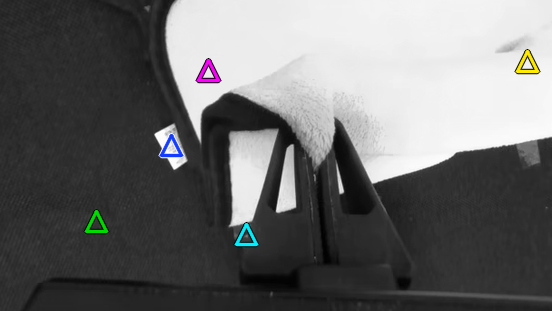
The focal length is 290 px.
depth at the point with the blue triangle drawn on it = 17.3 cm
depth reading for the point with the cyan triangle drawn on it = 18.9 cm
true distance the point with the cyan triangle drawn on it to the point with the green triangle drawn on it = 8.9 cm
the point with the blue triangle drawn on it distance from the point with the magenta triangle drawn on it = 4.9 cm
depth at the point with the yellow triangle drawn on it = 17.1 cm
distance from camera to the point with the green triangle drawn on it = 16.8 cm
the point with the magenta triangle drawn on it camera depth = 17.2 cm
